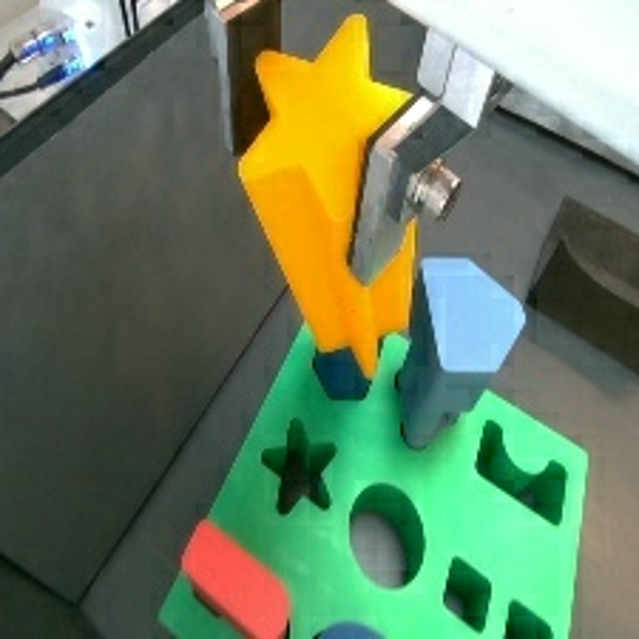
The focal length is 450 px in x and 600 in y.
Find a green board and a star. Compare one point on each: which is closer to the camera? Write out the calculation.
Green board: at (487, 518), depth ≈ 31.2 cm
Star: at (299, 467), depth ≈ 34.8 cm
Depths: 31.2 < 34.8
Closer: green board
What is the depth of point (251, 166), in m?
0.14
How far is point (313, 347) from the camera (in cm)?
37.4
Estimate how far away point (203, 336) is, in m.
0.39
